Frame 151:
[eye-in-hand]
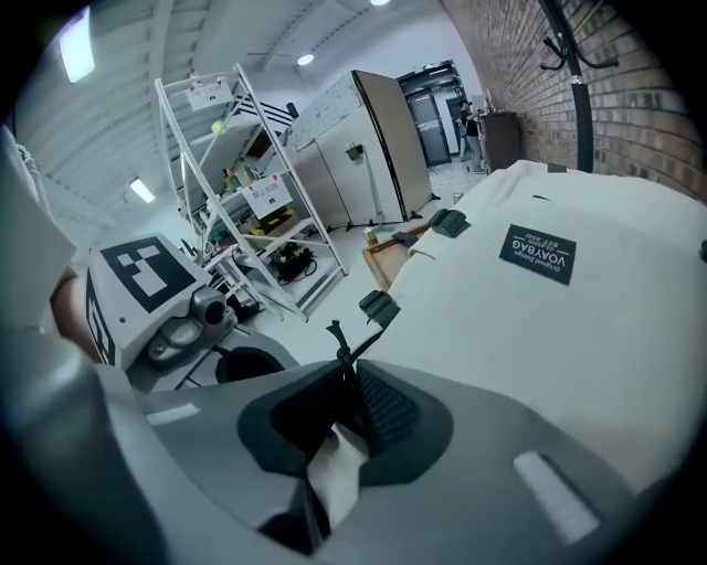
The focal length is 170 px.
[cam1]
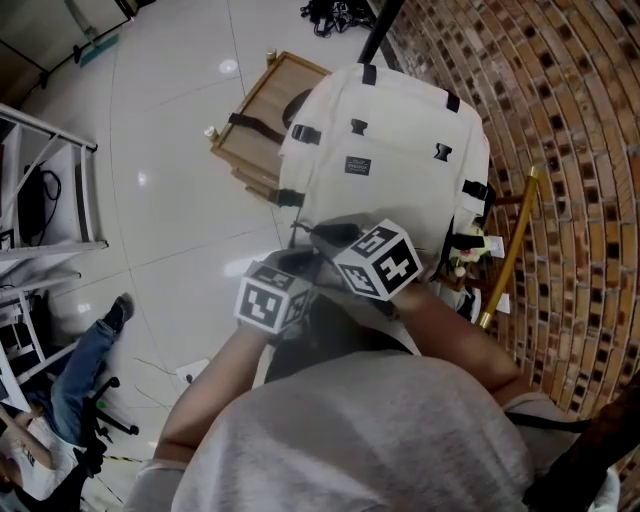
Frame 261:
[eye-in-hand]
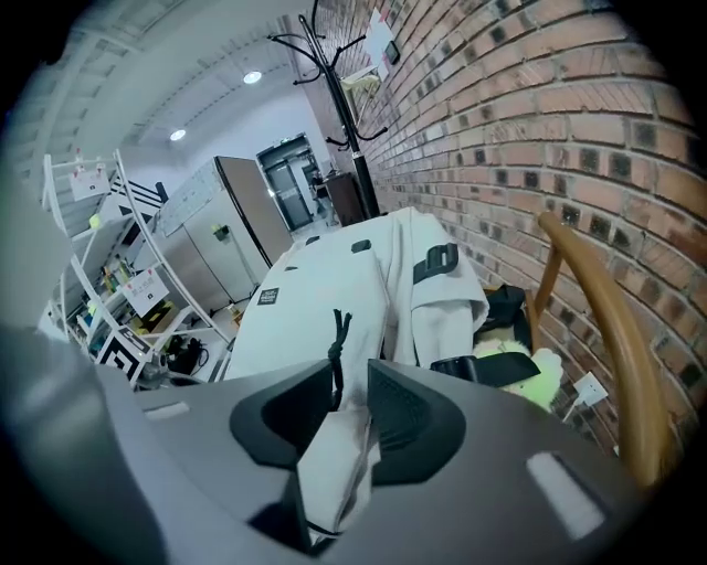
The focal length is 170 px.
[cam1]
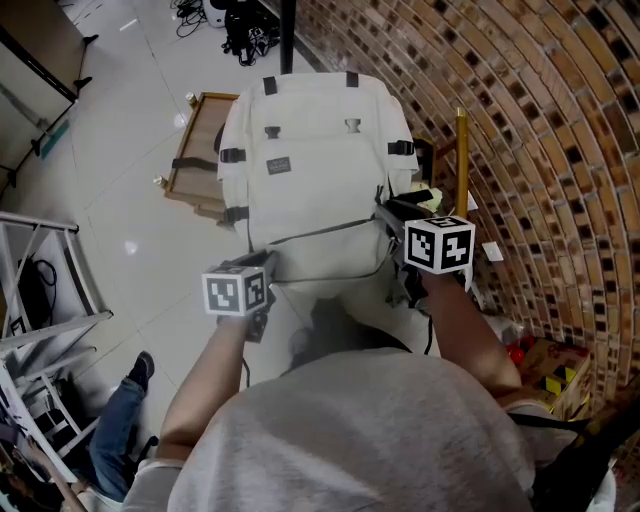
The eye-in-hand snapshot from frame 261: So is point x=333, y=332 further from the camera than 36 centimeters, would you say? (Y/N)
N
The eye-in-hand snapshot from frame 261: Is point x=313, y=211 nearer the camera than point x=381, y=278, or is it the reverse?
point x=381, y=278
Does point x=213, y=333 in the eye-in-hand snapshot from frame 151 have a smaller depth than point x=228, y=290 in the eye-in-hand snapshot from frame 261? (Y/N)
Y
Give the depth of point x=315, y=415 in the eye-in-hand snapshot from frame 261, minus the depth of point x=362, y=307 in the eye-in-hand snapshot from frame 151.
-9.9 centimeters
